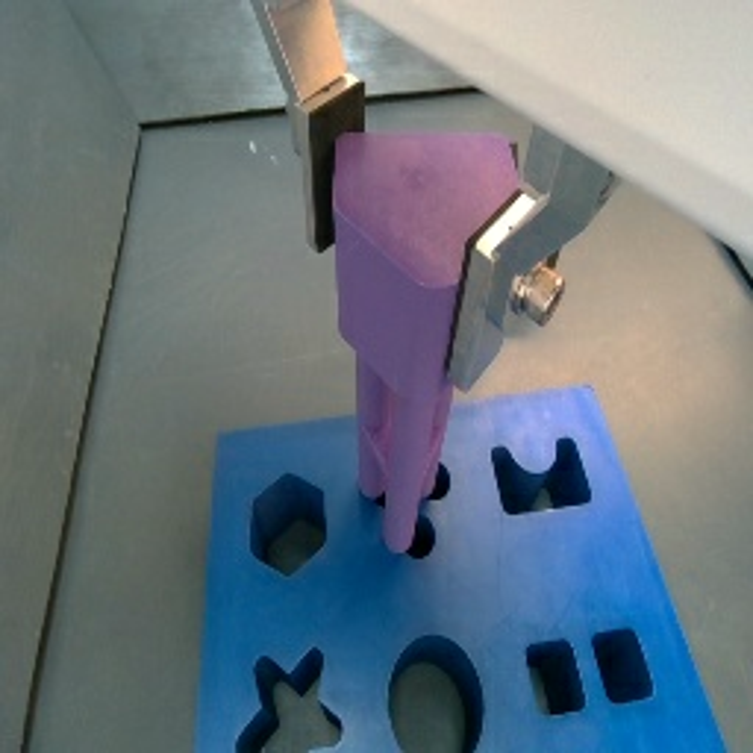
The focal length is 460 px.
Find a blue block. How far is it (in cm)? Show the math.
Pixel: (569, 598)
Edges: (210, 570), (657, 570)
Span in pixels = 657 - 210 = 447 px
Real span ~ 22.7 cm
Depth = focal length * real span / span in pixels = 460 * 22.7 / 447 = 23.4 cm
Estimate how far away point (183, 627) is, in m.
0.268
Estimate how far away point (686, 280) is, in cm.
38.9
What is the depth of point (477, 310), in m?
0.131
